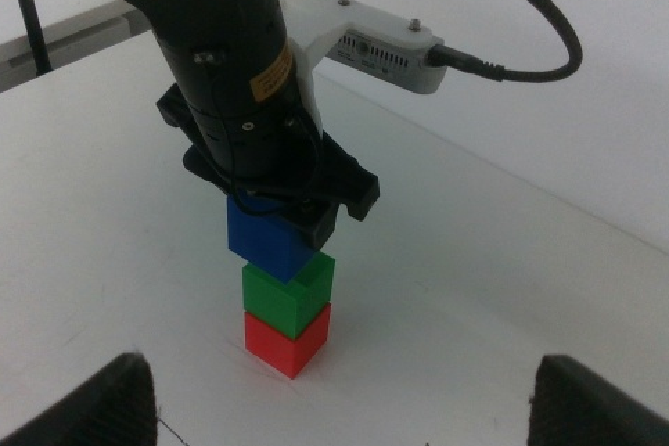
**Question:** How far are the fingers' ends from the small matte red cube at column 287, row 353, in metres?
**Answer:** Close to 0.378 m.

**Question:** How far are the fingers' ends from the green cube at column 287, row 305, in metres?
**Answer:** Close to 0.336 m.

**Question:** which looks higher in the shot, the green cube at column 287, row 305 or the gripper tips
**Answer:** The green cube at column 287, row 305 is higher in the shot.

